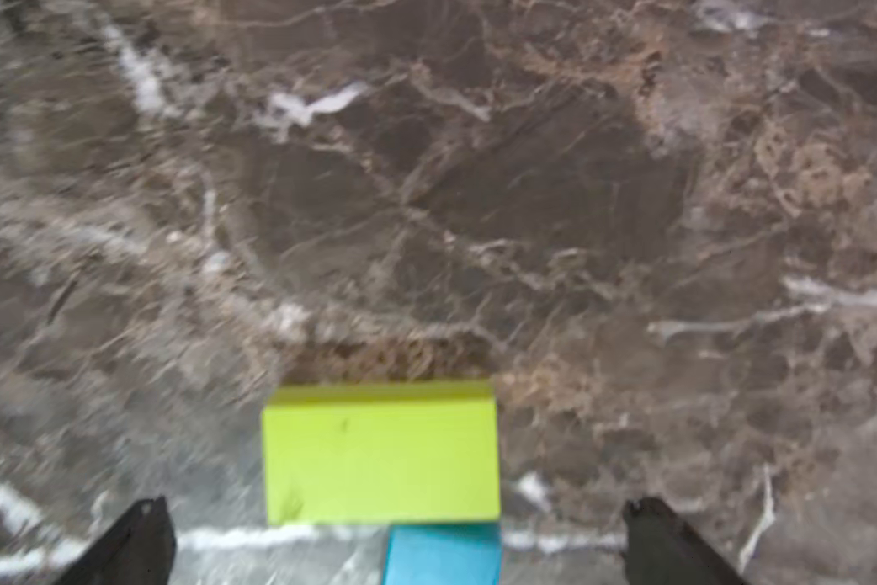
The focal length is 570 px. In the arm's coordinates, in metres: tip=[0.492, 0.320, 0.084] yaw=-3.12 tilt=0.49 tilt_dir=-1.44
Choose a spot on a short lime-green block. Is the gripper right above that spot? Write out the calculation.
Short lime-green block: at (374, 452)
Spot straight below the gripper: (408, 427)
Gap right in the picture ≈ -0.009 m
Gap up in the picture ≈ -0.007 m
Picture right, in the arm's axes = (cos(yaw), sin(yaw)) = (cos(-3.12), sin(-3.12)) = (-1.000, -0.022)
Picture up, in the arm's axes = (-sin(yaw), cos(yaw)) = (0.022, -1.000)
Move = gap right × picture right + gap up × picture up = -0.009 × (-1.000, -0.022) + (-0.007) × (0.022, -1.000) = (0.009, 0.007) m
Goal = tip + move = (0.492, 0.320) + (0.009, 0.007) = (0.501, 0.327) m
Length of the move = √(0.009² + 0.007²) = 0.011 m
Lined up (within 0.02 m)? 0.011 < 0.02, so yes
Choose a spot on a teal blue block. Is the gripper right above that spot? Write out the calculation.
Teal blue block: at (441, 575)
Spot straight below the gripper: (408, 427)
Gap right in the picture ≈ 0.008 m
Gap up in the picture ≈ -0.036 m
Picture right, in the arm's axes = (cos(yaw), sin(yaw)) = (cos(-3.12), sin(-3.12)) = (-1.000, -0.022)
Picture up, in the arm's axes = (-sin(yaw), cos(yaw)) = (0.022, -1.000)
Move = gap right × picture right + gap up × picture up = 0.008 × (-1.000, -0.022) + (-0.036) × (0.022, -1.000) = (-0.009, 0.036) m
Goal = tip + move = (0.492, 0.320) + (-0.009, 0.036) = (0.483, 0.356) m
Length of the move = √((-0.009)² + 0.036²) = 0.037 m
Lined up (within 0.02 m)? 0.037 ≥ 0.02, so no
